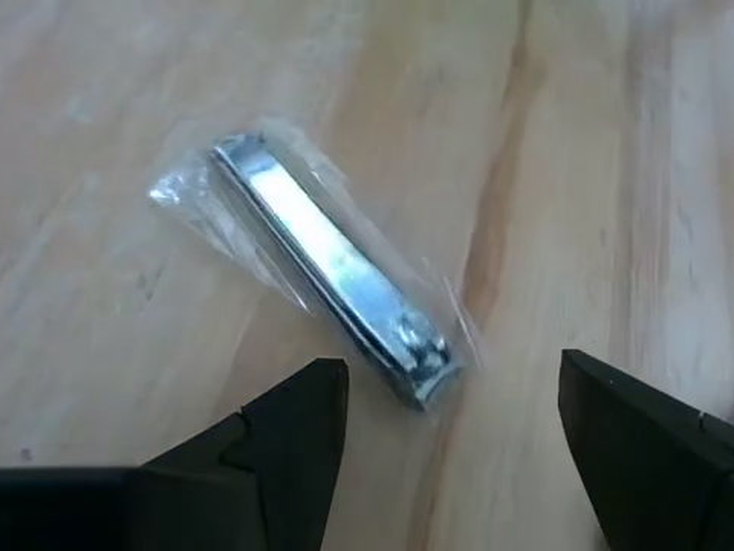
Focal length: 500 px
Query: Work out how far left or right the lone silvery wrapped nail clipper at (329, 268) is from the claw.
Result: 2.8 cm left
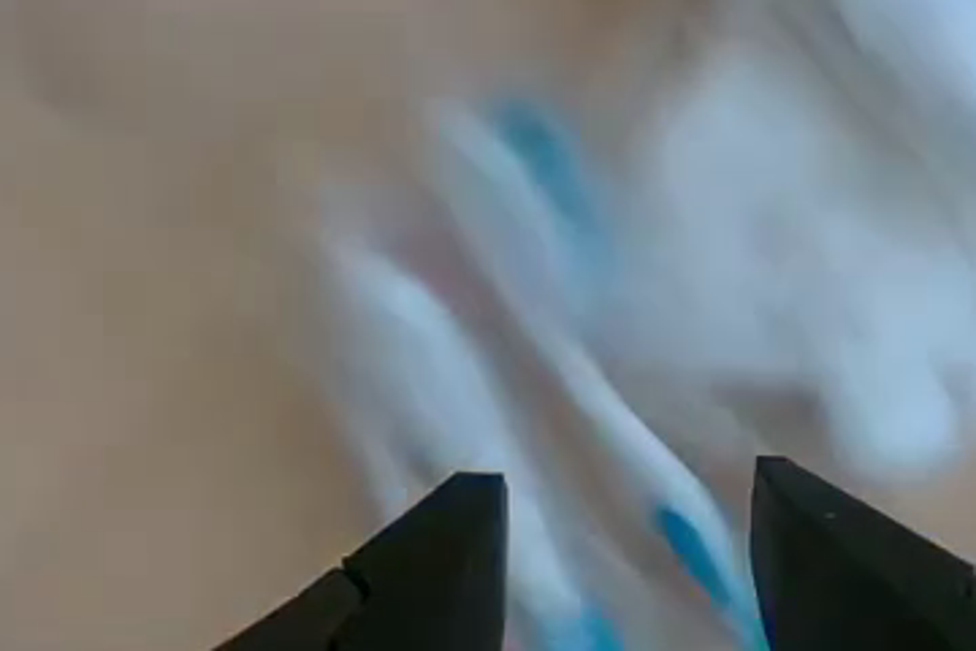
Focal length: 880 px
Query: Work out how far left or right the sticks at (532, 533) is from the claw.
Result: 1.2 cm left
